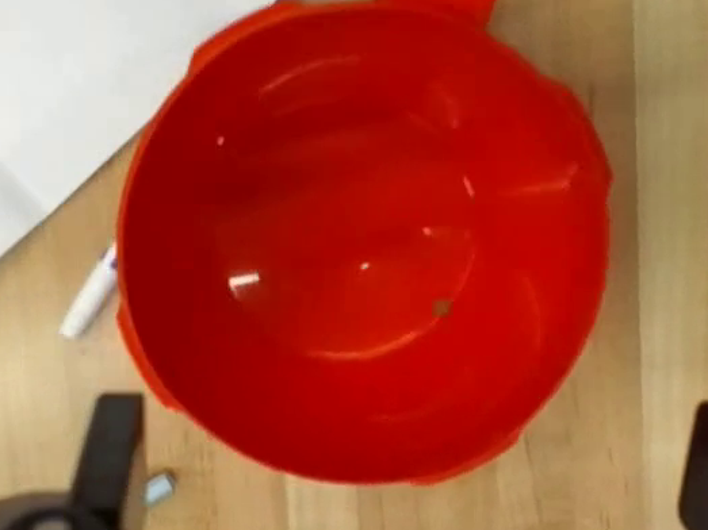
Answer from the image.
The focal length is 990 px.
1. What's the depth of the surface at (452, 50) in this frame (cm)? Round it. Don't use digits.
Twenty-nine centimetres
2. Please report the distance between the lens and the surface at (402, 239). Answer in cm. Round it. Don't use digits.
Thirty-five centimetres
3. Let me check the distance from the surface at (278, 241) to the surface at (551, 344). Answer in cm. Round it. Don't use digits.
Ten centimetres
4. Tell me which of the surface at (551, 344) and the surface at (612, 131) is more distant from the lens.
The surface at (612, 131)
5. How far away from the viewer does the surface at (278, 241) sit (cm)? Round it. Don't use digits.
Thirty-four centimetres
